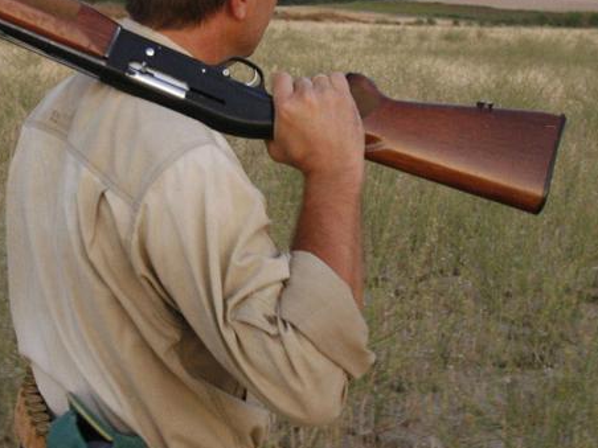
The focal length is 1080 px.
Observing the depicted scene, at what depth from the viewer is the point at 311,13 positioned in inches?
1772

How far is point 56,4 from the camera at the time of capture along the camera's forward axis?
189 centimetres

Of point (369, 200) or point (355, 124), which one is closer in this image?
point (355, 124)

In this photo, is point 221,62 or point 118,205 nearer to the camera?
point 118,205

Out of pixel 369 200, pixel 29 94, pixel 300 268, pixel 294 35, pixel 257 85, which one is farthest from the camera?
pixel 294 35

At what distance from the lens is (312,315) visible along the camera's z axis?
4.95 ft

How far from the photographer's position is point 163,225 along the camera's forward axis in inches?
59.7

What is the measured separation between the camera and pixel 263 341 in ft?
4.92

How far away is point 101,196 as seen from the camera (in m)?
1.59

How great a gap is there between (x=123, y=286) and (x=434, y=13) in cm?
4963

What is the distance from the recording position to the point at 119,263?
162cm

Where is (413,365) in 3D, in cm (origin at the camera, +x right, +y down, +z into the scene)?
(49, 62, 486)

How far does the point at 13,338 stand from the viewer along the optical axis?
4437 millimetres

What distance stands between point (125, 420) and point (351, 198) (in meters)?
0.50

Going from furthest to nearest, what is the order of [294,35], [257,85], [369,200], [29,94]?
[294,35]
[29,94]
[369,200]
[257,85]

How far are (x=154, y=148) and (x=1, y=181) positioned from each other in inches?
230

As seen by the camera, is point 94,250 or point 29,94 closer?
point 94,250

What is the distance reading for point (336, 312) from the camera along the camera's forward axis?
1.52 metres

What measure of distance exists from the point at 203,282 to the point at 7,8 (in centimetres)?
76

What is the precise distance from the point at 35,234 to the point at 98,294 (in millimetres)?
188

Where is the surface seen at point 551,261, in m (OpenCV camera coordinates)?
(1.29, 0.20, 5.98)

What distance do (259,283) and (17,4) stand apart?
2.62ft

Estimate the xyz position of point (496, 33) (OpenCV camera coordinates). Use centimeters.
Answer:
(538, -531, 3193)
